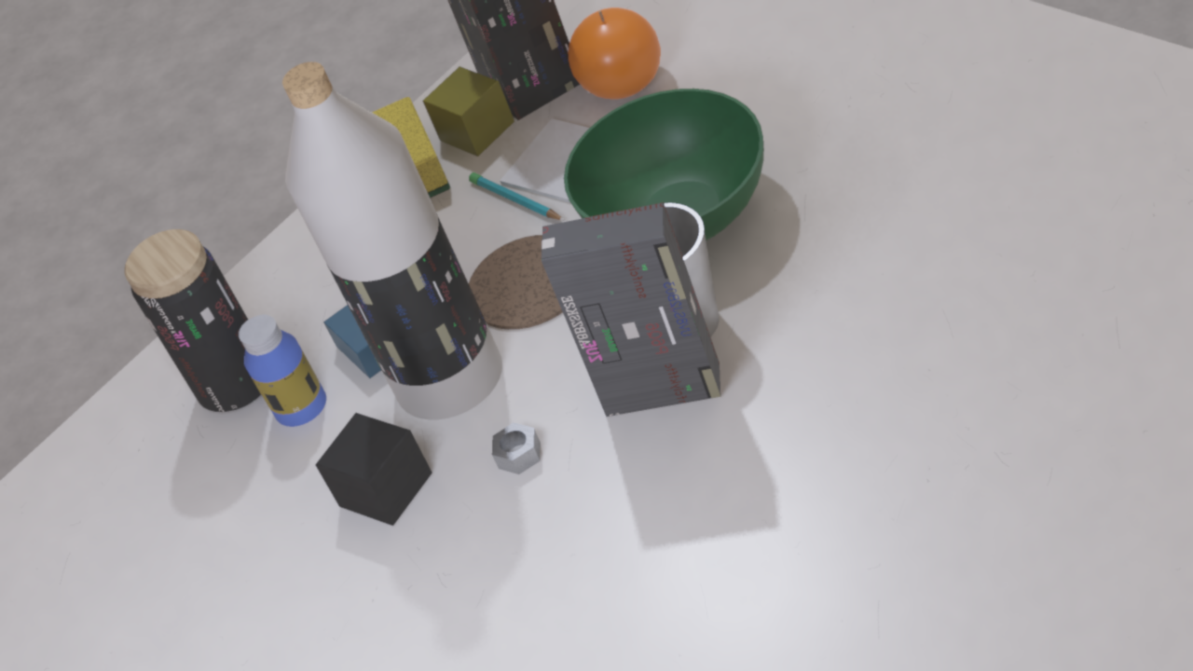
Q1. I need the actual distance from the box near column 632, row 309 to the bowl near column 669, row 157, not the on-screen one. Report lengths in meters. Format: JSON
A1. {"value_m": 0.3}

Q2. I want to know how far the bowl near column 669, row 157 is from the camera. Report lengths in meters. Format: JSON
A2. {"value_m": 1.7}

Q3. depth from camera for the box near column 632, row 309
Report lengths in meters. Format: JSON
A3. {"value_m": 1.5}

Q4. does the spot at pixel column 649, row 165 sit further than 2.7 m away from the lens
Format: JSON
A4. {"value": false}

